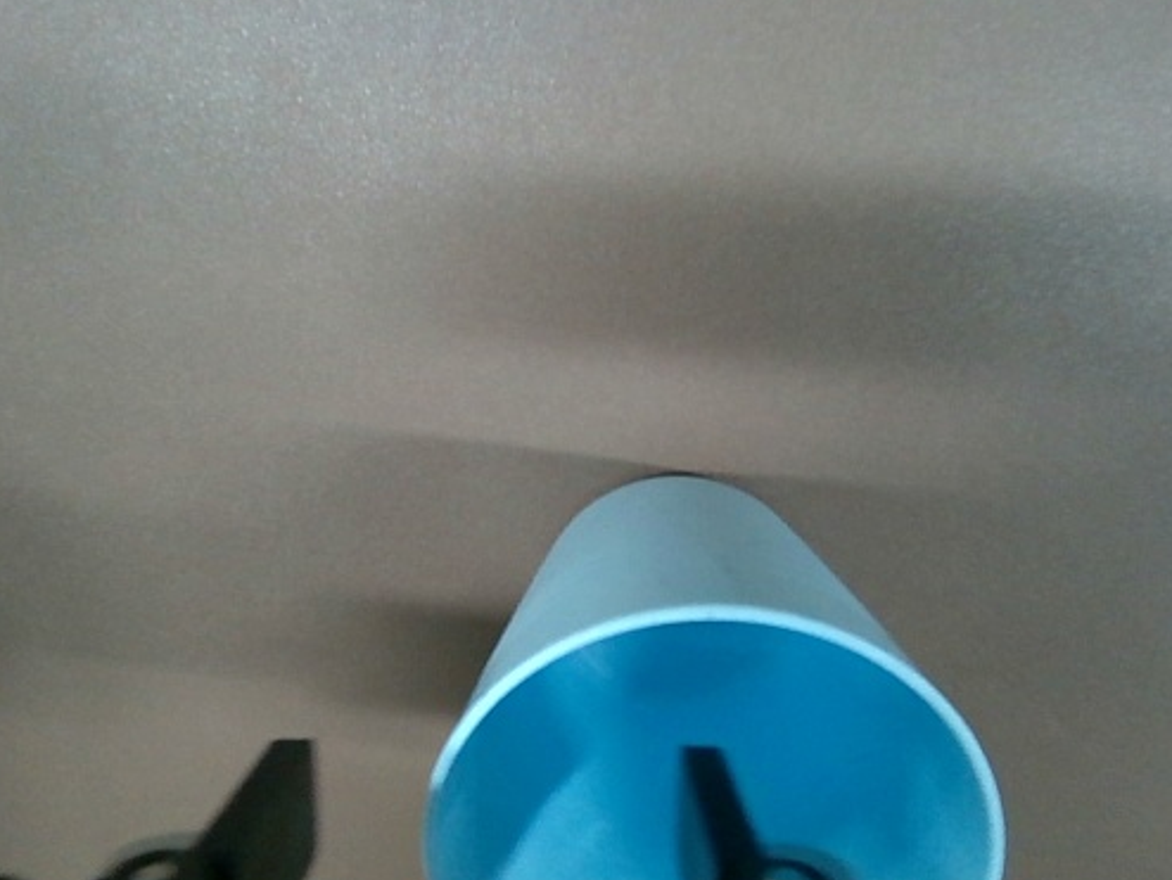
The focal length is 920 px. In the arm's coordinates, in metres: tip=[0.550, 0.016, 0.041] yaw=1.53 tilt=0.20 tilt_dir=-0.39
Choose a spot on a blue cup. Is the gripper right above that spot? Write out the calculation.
Blue cup: at (570, 838)
Where the gripper would land: (495, 817)
Gap right in the image ≈ 0.013 m
Gap up in the image ≈ -0.006 m
Image right, in the arm's axes = (cos(yaw), sin(yaw)) = (cos(1.53), sin(1.53)) = (0.041, 0.999)
Image up, in the arm's axes = (-sin(yaw), cos(yaw)) = (-0.999, 0.041)
Move = gap right × image right + gap up × image up = 0.013 × (0.041, 0.999) + (-0.006) × (-0.999, 0.041) = (0.007, 0.013) m
Goal = tip + move = (0.550, 0.016) + (0.007, 0.013) = (0.557, 0.029) m
Length of the move = √(0.007² + 0.013²) = 0.015 m
Lined up (within 0.02 m)? 0.015 < 0.02, so yes
